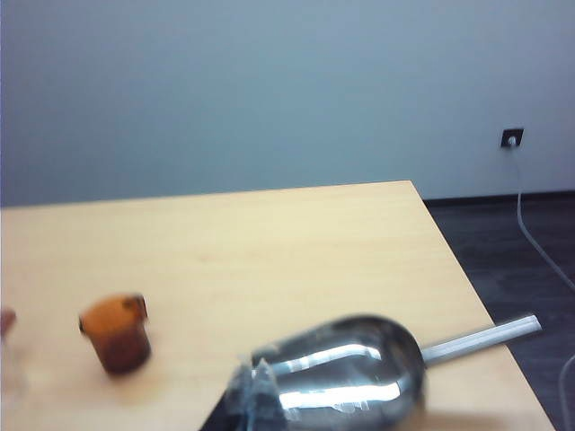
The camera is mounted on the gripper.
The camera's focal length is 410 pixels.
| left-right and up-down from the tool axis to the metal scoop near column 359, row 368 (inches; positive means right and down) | (2.6, 9.4) |
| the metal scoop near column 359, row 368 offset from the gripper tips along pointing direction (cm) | 18.8 |
